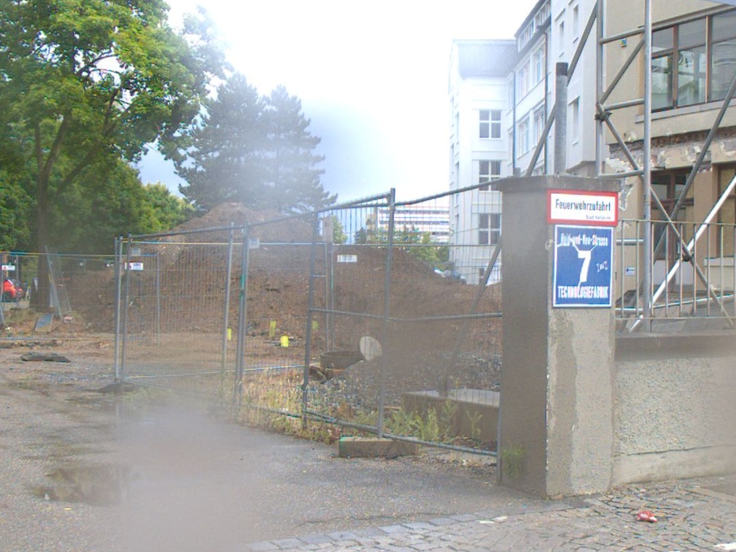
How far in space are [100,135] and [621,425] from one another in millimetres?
25332

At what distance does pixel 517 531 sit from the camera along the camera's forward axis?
20.7 ft

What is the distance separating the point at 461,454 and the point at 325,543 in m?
2.80

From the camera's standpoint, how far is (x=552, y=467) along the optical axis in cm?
726

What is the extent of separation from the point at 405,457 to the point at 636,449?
73.1 inches

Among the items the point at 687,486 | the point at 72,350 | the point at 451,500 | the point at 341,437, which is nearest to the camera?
the point at 451,500

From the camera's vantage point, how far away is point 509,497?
7.30 metres

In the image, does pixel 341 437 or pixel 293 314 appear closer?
pixel 341 437

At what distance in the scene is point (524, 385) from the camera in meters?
7.49

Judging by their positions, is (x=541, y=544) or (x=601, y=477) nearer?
(x=541, y=544)

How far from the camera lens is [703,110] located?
3314cm

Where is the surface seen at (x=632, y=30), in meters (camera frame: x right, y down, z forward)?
(1.98, -1.75, 8.70)

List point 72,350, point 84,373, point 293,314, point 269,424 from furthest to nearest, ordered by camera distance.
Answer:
point 293,314
point 72,350
point 84,373
point 269,424

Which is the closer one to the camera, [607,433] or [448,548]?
[448,548]

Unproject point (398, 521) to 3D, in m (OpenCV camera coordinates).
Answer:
(0.18, 1.36, 6.68)

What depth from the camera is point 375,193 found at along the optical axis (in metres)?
9.50

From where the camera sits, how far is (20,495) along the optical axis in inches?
296

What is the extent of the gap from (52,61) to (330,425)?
918 inches

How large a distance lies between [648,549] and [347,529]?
1.64m

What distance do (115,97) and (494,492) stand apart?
26.7m

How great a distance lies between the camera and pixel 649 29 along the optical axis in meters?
8.66

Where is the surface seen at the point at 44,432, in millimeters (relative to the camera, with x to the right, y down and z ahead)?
(-2966, 1372, 10643)

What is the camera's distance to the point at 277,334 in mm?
27924
